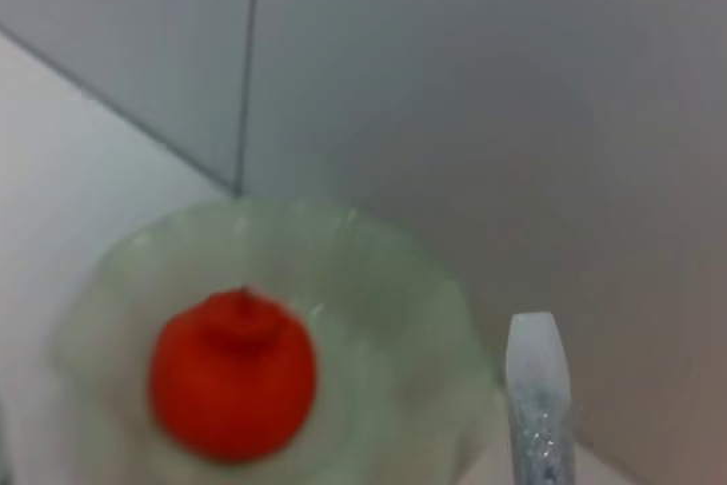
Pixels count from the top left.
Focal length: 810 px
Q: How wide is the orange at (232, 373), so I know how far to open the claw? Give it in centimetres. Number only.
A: 9
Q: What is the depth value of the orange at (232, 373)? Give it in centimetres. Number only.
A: 39
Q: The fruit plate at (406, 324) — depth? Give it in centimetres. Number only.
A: 46
